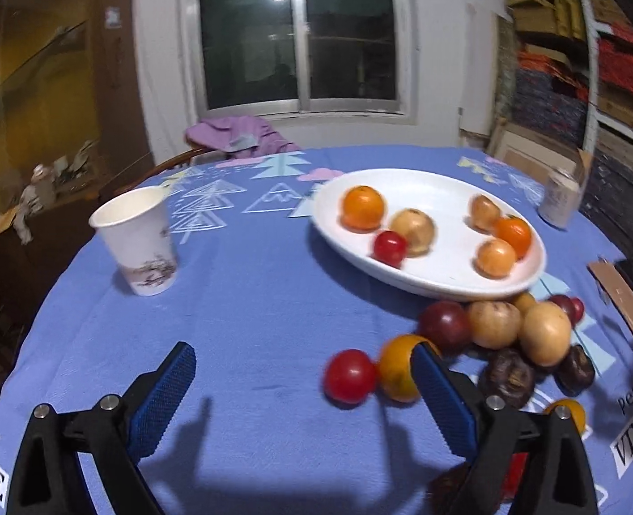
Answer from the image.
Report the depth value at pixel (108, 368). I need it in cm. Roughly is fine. 15 centimetres.
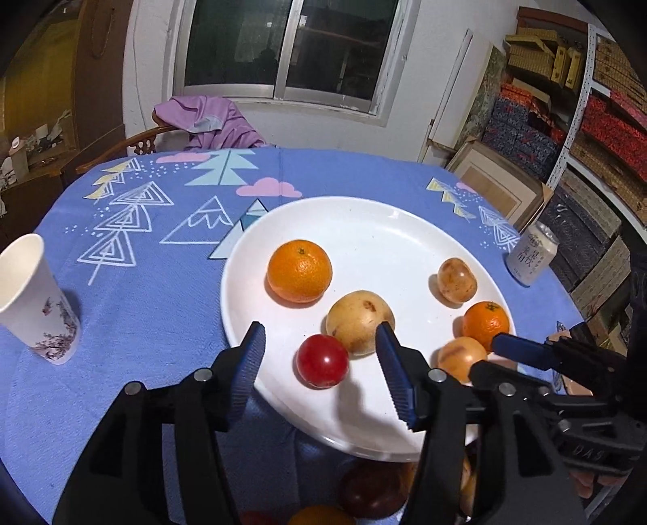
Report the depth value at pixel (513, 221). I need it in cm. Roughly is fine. 90 centimetres.
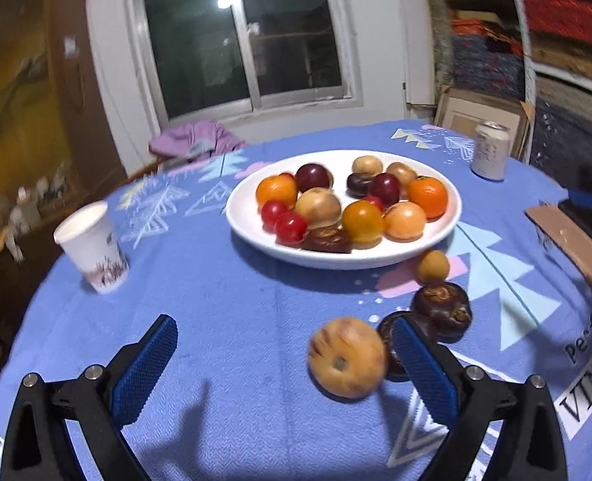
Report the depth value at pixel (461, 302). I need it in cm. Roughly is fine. 15 centimetres.
